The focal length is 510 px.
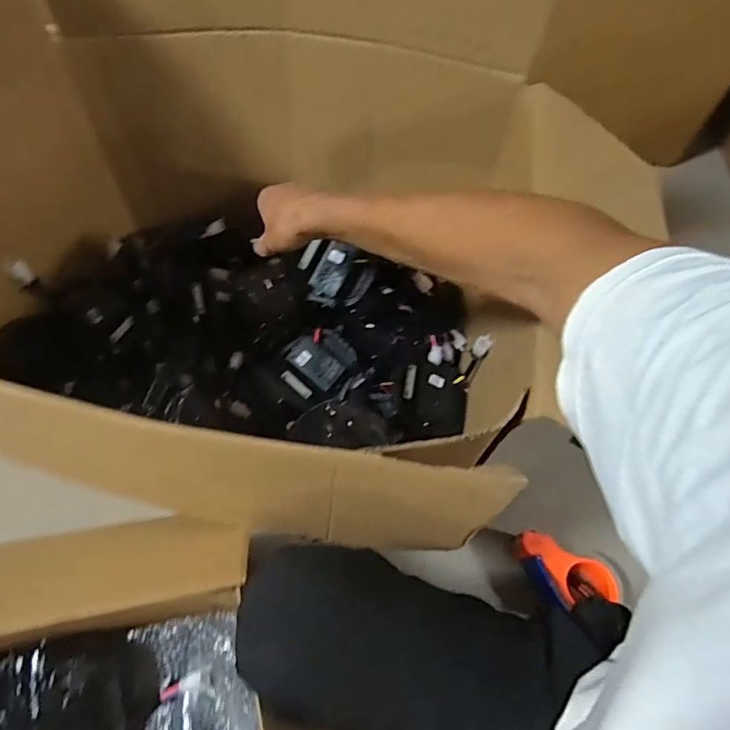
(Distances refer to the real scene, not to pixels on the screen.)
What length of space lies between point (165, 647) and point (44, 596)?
386mm

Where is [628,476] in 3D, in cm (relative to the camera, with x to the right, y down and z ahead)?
(12.5, 5.5, 25.6)

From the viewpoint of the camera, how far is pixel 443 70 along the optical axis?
0.69 m

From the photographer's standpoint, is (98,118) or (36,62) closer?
(36,62)

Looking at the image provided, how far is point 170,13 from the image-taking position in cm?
65.7

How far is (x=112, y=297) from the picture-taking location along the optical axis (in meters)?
0.79

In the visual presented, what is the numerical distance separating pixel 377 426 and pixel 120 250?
55.7 cm

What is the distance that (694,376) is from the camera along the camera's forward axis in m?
0.22

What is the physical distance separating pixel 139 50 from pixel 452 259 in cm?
56.6

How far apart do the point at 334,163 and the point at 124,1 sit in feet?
1.10

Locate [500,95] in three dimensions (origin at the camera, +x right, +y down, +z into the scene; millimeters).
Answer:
(161, -328, 672)

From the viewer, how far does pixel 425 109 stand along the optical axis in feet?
2.38

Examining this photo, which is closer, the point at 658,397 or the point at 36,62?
the point at 658,397

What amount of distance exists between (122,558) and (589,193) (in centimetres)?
94.4

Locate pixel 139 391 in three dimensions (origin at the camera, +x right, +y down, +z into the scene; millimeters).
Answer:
(-328, 40, 700)

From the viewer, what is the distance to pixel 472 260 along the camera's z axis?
40.8 centimetres

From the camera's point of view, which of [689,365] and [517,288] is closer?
[689,365]

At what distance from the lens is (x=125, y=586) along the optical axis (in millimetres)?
879

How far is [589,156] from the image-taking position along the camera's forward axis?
2.139ft

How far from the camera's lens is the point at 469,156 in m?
0.74

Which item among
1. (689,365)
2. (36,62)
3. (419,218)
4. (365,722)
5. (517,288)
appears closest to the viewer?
(689,365)

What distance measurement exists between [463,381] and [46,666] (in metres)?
0.63

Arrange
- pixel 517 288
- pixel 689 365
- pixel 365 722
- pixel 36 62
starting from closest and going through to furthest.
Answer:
pixel 689 365, pixel 517 288, pixel 365 722, pixel 36 62
